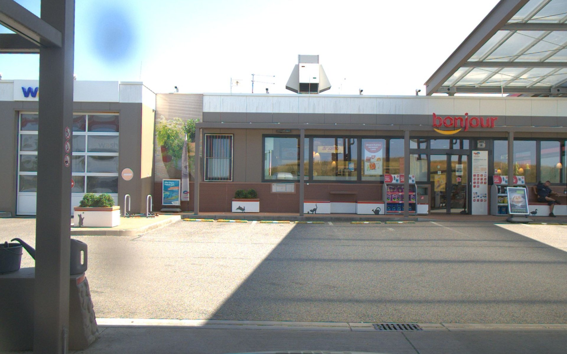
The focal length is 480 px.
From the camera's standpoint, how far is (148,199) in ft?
48.9

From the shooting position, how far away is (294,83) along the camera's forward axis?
68.7ft

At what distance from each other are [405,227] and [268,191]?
579 centimetres

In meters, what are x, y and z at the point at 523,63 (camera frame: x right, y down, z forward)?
(7.75, -3.47, 15.71)

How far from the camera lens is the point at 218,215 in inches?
646

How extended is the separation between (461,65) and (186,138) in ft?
32.8

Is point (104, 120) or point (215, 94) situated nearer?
point (215, 94)

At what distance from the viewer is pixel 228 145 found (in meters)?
21.0

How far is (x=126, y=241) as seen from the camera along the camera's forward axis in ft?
35.6

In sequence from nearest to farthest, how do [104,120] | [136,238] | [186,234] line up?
[136,238] < [186,234] < [104,120]

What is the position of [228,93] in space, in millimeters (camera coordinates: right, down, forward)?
(-2305, -2957, 18301)

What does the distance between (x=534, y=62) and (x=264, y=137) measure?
9.64 m

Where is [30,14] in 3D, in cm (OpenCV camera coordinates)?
(-183, -108, 338)

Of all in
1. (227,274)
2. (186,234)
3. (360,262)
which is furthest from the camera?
(186,234)

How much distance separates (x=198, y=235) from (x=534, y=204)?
12834 millimetres

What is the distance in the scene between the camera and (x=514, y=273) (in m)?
7.76

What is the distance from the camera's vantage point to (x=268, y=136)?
60.0 ft

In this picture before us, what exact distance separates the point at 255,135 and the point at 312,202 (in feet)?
10.8

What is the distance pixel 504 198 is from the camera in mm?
17931

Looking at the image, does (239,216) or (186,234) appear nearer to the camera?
(186,234)

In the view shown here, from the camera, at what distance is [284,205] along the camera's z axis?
59.7 ft

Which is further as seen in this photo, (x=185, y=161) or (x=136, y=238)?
(x=185, y=161)

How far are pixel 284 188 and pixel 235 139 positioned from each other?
256 cm
